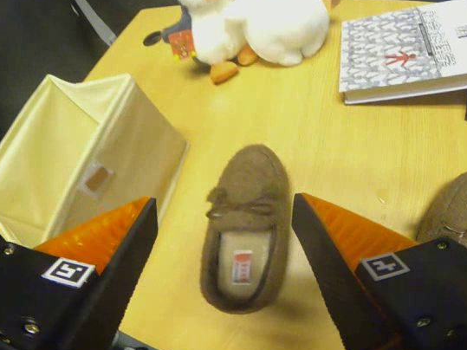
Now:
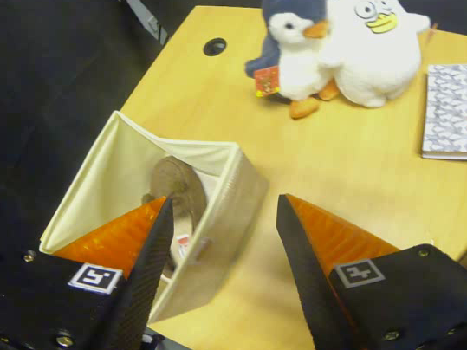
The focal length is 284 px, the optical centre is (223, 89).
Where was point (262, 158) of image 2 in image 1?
[186, 124]
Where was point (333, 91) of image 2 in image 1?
[249, 53]
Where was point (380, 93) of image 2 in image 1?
[292, 48]
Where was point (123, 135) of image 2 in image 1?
[55, 100]
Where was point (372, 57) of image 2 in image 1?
[270, 10]
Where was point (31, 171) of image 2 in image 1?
out of view
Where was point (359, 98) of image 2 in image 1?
[272, 54]
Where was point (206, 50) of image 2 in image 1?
[145, 42]
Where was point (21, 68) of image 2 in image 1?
out of view
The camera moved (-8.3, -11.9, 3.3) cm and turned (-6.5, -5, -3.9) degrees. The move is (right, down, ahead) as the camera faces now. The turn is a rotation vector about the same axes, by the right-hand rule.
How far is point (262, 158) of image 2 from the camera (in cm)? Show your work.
In image 1: (186, 124)
Lens distortion: too large to triangulate
Estimated depth ≈ 43.0 cm
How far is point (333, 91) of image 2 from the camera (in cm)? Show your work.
In image 1: (249, 53)
Lens distortion: too large to triangulate
Estimated depth ≈ 43.3 cm
